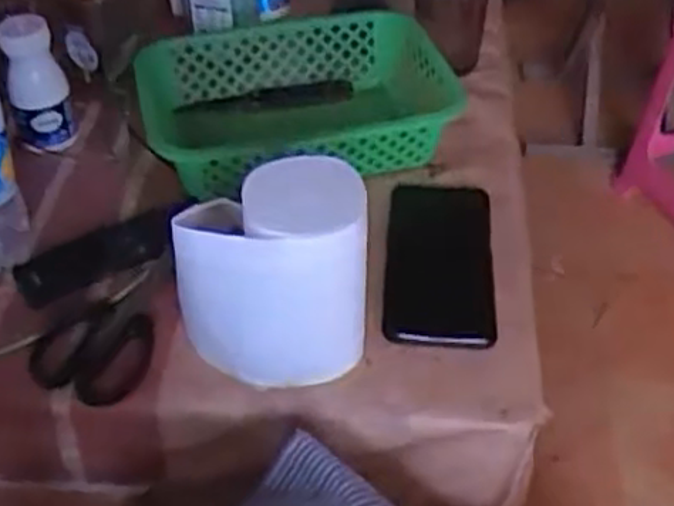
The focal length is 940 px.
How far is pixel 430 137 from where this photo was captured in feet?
2.394

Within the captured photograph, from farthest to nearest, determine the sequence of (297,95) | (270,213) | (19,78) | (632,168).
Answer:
1. (632,168)
2. (297,95)
3. (19,78)
4. (270,213)

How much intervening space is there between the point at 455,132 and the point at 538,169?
695mm

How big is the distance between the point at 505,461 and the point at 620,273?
705 millimetres

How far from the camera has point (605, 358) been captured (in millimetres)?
1212

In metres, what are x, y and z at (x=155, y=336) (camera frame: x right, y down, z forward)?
(-0.121, 0.055, 0.626)

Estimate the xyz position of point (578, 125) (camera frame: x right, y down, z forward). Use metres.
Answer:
(0.375, -0.198, 1.457)

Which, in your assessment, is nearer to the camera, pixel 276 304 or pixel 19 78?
pixel 276 304

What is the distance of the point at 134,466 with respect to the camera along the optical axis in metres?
0.625

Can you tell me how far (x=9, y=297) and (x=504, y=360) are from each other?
13.27 inches

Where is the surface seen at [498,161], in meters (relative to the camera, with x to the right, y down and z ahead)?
(0.132, -0.075, 0.765)

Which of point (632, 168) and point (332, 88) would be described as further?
point (632, 168)

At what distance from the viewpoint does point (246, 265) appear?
20.96 inches

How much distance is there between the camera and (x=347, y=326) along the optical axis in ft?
1.867

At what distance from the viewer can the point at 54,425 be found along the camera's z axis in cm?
60.1

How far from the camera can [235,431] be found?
597mm

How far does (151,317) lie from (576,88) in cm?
98.6

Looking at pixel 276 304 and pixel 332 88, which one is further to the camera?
pixel 332 88

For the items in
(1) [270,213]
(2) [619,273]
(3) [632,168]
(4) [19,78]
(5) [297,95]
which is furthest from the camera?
(3) [632,168]

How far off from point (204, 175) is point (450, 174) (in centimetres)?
19.9

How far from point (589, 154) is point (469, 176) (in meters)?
0.762

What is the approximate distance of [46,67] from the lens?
74.4 cm

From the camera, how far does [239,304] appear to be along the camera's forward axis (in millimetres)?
559
